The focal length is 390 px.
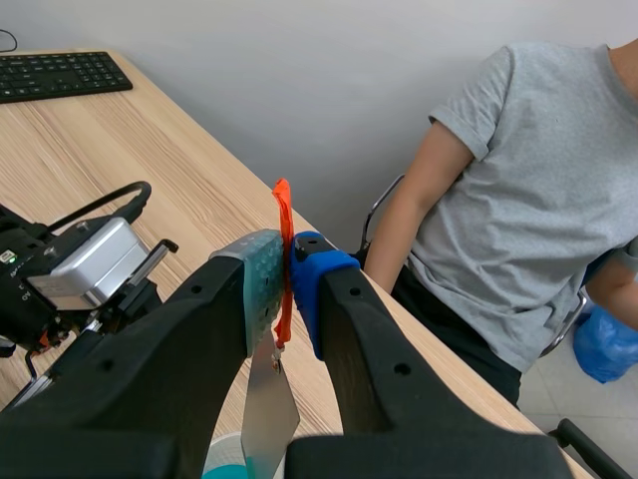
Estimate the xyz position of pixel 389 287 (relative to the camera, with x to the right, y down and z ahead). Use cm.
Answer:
(12.7, 9.9, 77.2)

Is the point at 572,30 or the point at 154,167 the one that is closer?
the point at 154,167

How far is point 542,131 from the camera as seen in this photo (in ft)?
2.228

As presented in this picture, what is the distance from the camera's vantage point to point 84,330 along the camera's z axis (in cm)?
25.5

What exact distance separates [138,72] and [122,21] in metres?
0.105

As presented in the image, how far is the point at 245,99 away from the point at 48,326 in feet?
2.476

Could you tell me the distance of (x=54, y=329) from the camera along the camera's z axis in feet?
0.816

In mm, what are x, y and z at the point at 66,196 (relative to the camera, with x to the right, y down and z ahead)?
(-346, -56, 517)

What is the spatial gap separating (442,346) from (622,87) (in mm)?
521

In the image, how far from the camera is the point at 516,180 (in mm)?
707

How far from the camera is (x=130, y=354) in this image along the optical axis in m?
0.065

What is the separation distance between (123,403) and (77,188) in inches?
22.60

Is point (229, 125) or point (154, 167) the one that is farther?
point (229, 125)

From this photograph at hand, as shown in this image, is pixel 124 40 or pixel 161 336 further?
pixel 124 40

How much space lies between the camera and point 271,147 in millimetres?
991

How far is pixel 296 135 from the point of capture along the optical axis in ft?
3.182

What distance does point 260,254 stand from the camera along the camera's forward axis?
0.357 ft
